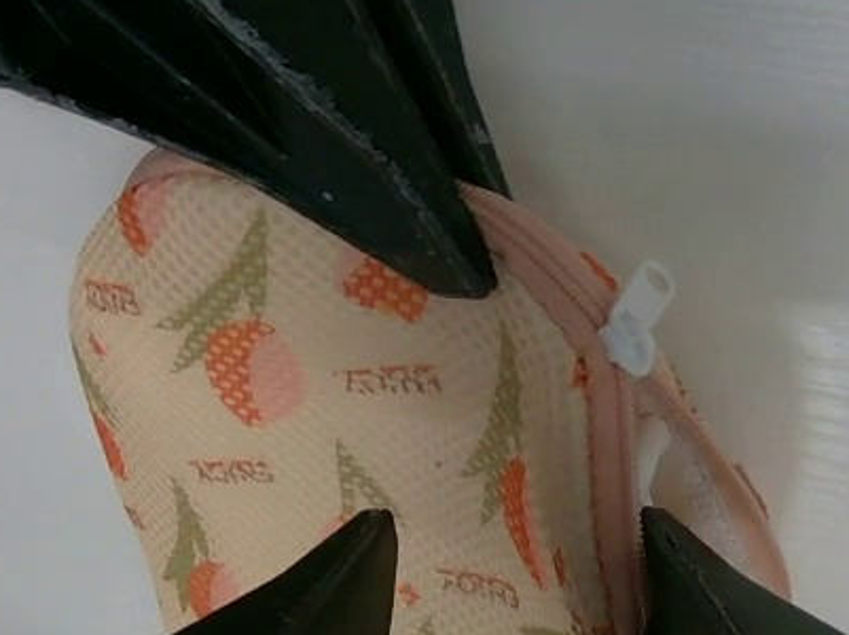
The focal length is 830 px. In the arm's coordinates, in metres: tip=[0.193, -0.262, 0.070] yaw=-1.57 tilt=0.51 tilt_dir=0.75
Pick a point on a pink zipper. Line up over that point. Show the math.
Pink zipper: at (598, 441)
Spot straight below the gripper: (528, 502)
Offset right in the image: about 0.013 m
Offset up in the image: about 0.017 m
Image right, in the arm's axes = (cos(yaw), sin(yaw)) = (cos(-1.57), sin(-1.57)) = (0.001, -1.000)
Image up, in the arm's axes = (-sin(yaw), cos(yaw)) = (1.000, 0.001)
Move = offset right * image right + offset up * image up = 0.013 * (0.001, -1.000) + 0.017 * (1.000, 0.001) = (0.017, -0.013) m
New position = tip + move = (0.193, -0.262) + (0.017, -0.013) = (0.210, -0.275) m
Length of the move = sqrt(0.017^2 + (-0.013)^2) = 0.021 m
Already lined up (within 0.02 m)? 0.021 >= 0.02, so no
